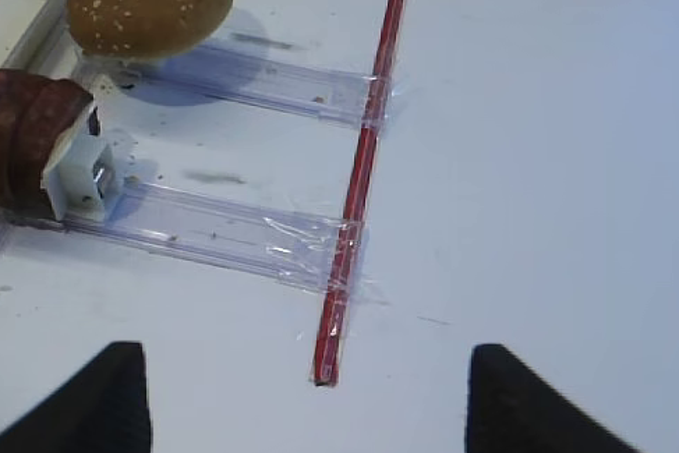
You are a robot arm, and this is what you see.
**Question:** Tell me how much farther the gripper must advance to line up with the red rod @ column 367, row 131. Use metres. Return JSON.
**Answer:** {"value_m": 0.275}

**Question:** is the red rod @ column 367, row 131 more right than the gripper fingers
Return JSON.
**Answer:** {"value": true}

